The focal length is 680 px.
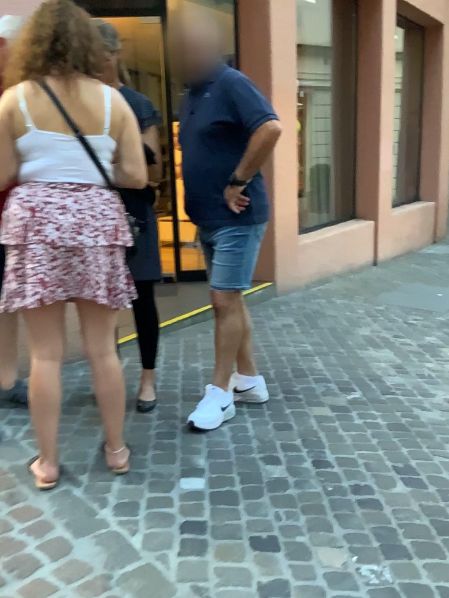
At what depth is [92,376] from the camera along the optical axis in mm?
2306

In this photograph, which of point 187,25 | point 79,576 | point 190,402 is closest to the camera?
point 79,576

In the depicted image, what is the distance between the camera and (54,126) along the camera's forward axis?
2153 mm

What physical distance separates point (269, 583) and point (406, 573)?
1.28ft

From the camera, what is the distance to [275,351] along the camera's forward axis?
4.10m

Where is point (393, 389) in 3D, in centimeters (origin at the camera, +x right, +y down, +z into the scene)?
(88, 47, 352)

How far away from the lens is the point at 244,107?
9.07 feet

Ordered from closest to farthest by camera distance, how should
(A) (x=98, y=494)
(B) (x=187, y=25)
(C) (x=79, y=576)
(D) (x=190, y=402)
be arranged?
(C) (x=79, y=576), (A) (x=98, y=494), (B) (x=187, y=25), (D) (x=190, y=402)

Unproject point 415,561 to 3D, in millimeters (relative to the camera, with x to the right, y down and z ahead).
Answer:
(551, 756, 1942)

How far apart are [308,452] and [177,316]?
2317 millimetres

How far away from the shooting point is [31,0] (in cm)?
330

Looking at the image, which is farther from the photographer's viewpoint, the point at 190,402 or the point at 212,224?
the point at 190,402

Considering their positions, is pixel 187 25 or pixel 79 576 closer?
pixel 79 576

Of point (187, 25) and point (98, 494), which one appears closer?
point (98, 494)

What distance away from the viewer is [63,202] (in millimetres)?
2178

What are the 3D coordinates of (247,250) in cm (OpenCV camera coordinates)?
(10, -21, 292)

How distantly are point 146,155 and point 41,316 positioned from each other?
1.01 m

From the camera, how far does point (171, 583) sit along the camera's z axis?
5.92 ft

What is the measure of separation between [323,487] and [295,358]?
164cm

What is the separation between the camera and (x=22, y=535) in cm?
203

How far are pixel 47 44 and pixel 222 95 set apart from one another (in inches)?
32.6

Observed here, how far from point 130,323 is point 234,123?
0.99m

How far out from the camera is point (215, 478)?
7.96 ft
